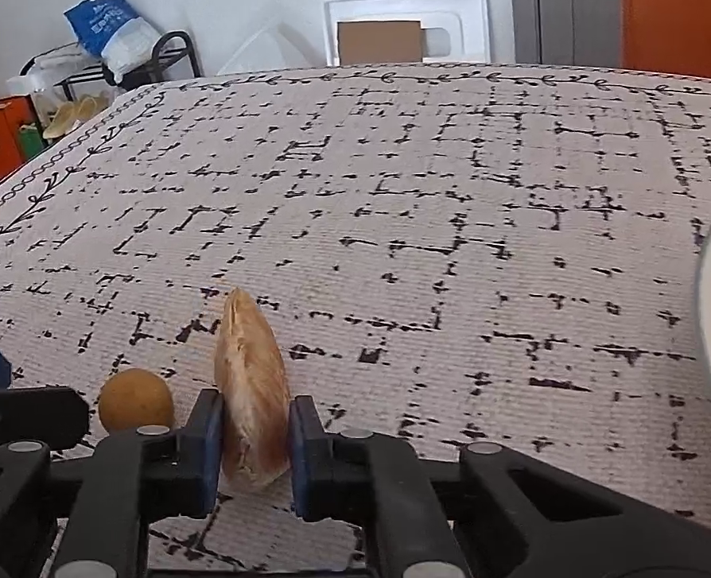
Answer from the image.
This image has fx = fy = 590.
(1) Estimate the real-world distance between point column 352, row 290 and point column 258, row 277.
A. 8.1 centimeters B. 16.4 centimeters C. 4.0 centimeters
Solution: C. 4.0 centimeters
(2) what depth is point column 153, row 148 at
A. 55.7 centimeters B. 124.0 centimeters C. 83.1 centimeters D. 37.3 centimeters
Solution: D. 37.3 centimeters
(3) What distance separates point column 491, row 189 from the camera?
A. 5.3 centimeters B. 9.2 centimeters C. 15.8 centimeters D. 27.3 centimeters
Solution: D. 27.3 centimeters
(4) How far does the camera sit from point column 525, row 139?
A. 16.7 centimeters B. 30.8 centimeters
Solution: B. 30.8 centimeters
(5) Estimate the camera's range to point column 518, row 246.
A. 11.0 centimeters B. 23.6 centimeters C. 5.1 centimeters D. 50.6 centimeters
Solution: B. 23.6 centimeters
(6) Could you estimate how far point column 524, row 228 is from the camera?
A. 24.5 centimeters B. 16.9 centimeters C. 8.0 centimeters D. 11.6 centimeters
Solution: A. 24.5 centimeters
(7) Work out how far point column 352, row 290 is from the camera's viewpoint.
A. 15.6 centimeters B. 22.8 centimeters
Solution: B. 22.8 centimeters
